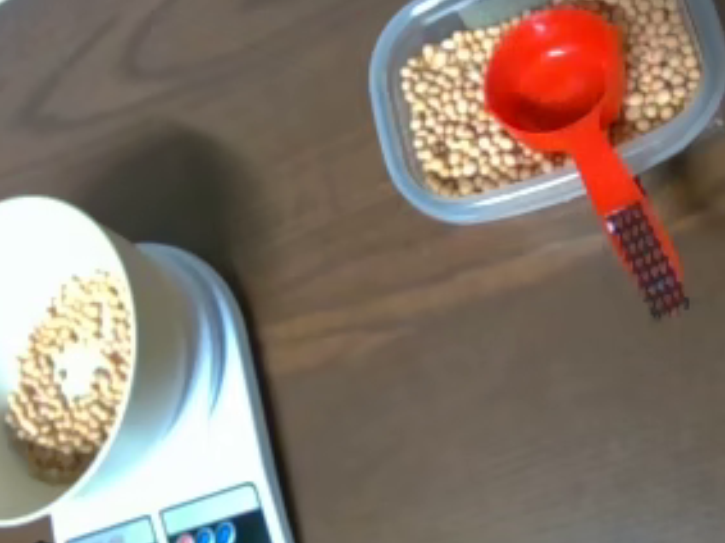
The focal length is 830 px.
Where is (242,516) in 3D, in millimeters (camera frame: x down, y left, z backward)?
(135, 64, -464)

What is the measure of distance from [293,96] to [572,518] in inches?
11.72

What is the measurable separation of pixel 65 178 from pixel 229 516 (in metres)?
0.270

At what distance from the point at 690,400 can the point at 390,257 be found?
18.0 centimetres

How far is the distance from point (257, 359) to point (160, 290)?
77 mm

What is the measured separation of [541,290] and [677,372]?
81 mm

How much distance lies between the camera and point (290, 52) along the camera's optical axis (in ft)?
1.734

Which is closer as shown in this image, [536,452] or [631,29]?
[631,29]

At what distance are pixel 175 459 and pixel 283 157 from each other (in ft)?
0.617

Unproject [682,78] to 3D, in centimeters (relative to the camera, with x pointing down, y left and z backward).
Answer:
(-8.7, -14.3, -35.9)

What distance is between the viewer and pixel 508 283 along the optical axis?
17.09 inches

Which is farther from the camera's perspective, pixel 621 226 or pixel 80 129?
pixel 80 129

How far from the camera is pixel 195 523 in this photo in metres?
0.477

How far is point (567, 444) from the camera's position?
404mm

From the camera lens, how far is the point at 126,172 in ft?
1.880

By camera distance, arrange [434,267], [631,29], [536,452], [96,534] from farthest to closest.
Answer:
[96,534], [434,267], [536,452], [631,29]

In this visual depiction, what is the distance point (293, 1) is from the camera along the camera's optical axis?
0.535 m

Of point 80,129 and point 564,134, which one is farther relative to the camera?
point 80,129

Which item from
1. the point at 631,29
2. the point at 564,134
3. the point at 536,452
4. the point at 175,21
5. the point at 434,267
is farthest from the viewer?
the point at 175,21

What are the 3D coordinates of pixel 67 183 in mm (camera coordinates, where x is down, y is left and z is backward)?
(-59, 197, -598)

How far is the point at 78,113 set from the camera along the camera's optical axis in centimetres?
60.4

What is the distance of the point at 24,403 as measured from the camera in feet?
1.682

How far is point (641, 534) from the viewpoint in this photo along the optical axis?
37.9 cm
